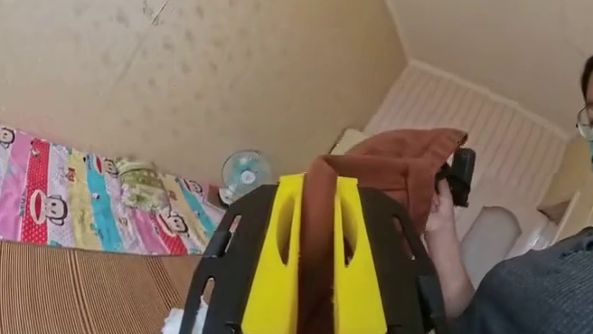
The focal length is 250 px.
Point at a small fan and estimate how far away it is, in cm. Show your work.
Pixel: (244, 171)
Opposite edges: (224, 182), (265, 160)
Apparent size = √((265 - 224)² + (182 - 160)²) = 47 px
Real size ≈ 34.1 cm
Distance from the camera = focal length · real size / apparent size = 250 · 34.1 / 47 = 181.4 cm
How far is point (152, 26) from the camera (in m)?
1.068
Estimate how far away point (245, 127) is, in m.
1.926
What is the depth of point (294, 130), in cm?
235.1
